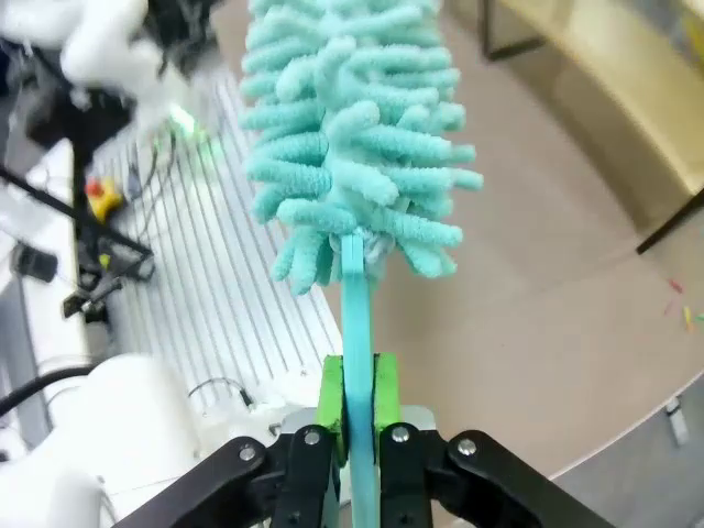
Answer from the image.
In terms of distance from the camera, by what margin does point (162, 298) exceed point (275, 426)? No need to be exact.

around 26 centimetres

What's the depth to point (207, 490)? No need to be exact.

around 8 centimetres

how far is point (207, 490) from point (573, 389) in real life
No need to be exact.

around 48 centimetres

How far back from the lens is point (634, 41)? No need to be exact.

around 37 centimetres

Which one is more in the foreground, point (208, 400) or point (573, 389)?

point (573, 389)

Where along the depth axis is point (437, 51), counting from the camera? No need to be exact.

around 11 centimetres

